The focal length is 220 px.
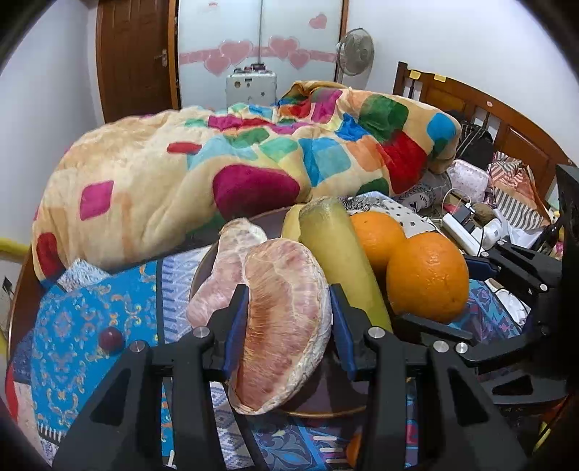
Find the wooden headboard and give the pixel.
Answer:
(487, 113)

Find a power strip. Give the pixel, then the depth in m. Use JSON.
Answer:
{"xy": [464, 234], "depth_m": 0.478}

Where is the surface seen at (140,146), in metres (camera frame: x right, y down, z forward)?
(-0.411, -0.238, 0.473)

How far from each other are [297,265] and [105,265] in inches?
15.48

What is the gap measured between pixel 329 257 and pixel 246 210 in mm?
252

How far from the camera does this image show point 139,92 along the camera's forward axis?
1569 millimetres

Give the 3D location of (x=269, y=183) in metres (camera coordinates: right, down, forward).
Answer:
(-0.035, -0.082, 0.359)

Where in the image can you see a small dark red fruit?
[110,339]

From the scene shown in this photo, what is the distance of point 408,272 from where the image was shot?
0.114 meters

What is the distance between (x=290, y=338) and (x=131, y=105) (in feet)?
8.844

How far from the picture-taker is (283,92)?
171.3 cm

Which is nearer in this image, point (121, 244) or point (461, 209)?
point (121, 244)

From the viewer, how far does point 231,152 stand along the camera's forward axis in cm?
39.5

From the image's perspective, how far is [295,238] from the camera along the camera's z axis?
17.2 centimetres

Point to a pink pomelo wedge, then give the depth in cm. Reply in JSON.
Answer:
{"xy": [283, 326], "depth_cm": 9.6}

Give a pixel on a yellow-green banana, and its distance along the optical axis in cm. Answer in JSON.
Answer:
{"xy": [336, 254], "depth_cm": 13.3}

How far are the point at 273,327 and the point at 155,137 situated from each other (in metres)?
0.681

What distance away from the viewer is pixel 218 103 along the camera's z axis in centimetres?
158.3

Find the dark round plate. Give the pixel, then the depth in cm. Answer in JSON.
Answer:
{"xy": [325, 404], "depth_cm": 9.8}

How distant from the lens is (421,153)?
0.467m

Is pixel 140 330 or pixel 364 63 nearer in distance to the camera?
pixel 140 330

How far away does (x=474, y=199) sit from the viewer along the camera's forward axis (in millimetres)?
639

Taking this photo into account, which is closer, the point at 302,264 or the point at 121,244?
the point at 302,264
